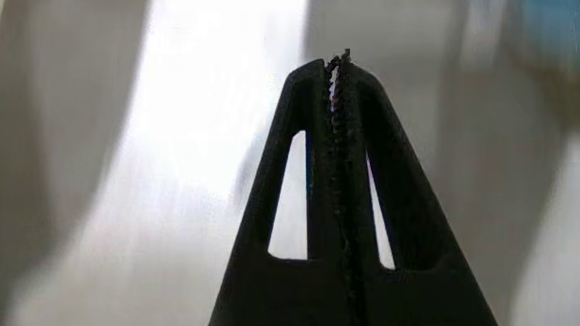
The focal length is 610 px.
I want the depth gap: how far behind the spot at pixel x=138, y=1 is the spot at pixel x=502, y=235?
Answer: I'd say 55 millimeters.
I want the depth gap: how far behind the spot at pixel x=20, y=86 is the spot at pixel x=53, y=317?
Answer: I'd say 83 millimeters.
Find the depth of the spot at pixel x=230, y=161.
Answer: 405 millimeters, roughly.
